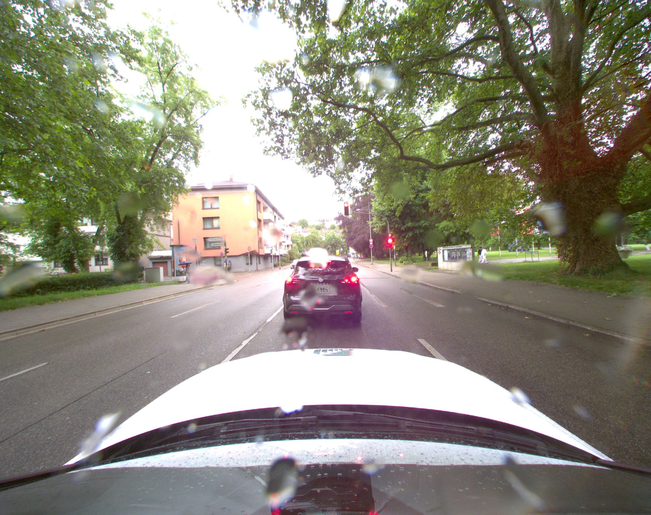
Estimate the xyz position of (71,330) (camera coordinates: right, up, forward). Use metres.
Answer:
(-6.86, -1.93, 6.46)

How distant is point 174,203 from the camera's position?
17784mm

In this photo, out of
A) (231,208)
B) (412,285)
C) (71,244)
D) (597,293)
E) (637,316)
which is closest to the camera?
(637,316)

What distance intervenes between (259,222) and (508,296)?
116 ft

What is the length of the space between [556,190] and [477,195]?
754 centimetres

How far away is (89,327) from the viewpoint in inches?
258

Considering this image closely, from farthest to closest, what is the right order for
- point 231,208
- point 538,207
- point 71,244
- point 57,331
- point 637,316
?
1. point 231,208
2. point 71,244
3. point 538,207
4. point 57,331
5. point 637,316

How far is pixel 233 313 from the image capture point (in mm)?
7188

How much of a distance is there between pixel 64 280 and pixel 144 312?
9.57m

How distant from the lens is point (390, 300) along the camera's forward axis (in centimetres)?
850

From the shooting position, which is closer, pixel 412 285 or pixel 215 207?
pixel 412 285

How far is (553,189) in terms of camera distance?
901 centimetres

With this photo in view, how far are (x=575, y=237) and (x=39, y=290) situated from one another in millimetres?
24532

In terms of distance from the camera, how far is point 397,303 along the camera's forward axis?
7.90m

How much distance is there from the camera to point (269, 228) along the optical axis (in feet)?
144

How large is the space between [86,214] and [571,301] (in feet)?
100

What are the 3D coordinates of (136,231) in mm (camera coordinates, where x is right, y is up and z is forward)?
(-13734, 1680, 17276)

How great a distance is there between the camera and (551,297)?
7153mm

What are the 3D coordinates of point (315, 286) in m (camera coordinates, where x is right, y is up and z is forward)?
(-0.32, -0.65, 5.24)

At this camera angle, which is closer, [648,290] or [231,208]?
[648,290]

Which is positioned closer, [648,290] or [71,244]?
[648,290]

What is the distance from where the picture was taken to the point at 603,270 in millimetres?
8881

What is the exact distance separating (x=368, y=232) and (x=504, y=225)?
25.0 m
